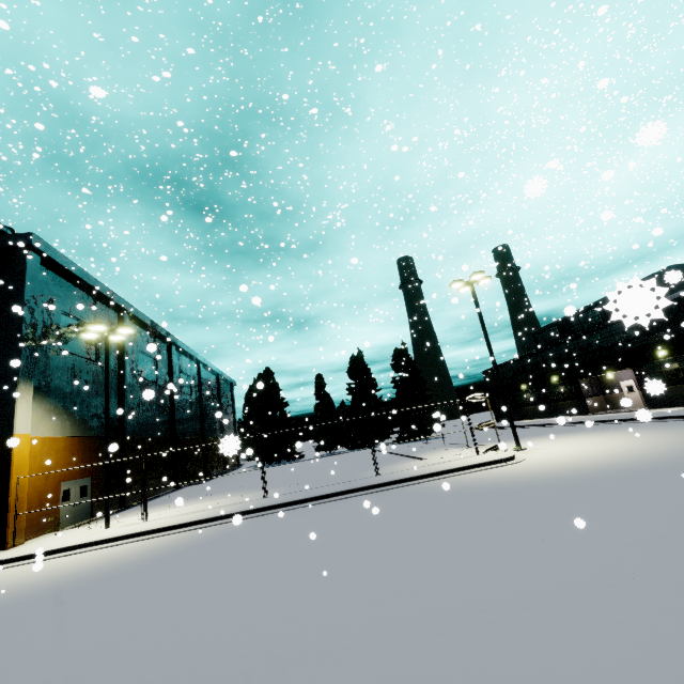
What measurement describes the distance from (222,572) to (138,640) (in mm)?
2593

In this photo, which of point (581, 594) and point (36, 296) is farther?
point (36, 296)

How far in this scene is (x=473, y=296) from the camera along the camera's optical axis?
2048 cm

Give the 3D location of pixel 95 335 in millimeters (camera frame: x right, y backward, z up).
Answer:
(-13270, -18422, 374)

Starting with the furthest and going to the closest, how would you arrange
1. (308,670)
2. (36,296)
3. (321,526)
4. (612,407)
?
(612,407) > (36,296) > (321,526) > (308,670)

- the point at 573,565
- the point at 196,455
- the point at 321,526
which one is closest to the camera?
the point at 573,565

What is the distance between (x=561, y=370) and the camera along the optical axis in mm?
36469

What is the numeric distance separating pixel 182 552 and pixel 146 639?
18.1 ft

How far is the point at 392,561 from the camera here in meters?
6.82

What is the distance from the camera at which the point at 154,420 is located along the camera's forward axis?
32125 millimetres

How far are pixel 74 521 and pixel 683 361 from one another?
4186 cm

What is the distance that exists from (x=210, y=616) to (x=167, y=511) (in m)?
14.7

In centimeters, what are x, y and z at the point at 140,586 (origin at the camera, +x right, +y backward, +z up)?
(-476, -808, -577)

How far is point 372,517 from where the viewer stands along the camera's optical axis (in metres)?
10.4

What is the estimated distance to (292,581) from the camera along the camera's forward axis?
22.1 feet

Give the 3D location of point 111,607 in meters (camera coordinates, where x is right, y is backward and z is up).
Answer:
(-4.78, -7.09, -5.51)

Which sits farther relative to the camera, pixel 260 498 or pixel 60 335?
pixel 60 335

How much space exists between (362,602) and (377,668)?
1618 millimetres

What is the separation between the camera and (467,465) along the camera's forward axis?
1534 cm

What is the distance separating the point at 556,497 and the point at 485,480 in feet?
12.7

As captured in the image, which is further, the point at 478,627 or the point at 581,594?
the point at 581,594

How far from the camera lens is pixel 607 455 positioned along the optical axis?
1330 cm

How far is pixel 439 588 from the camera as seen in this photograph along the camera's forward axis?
17.8 ft
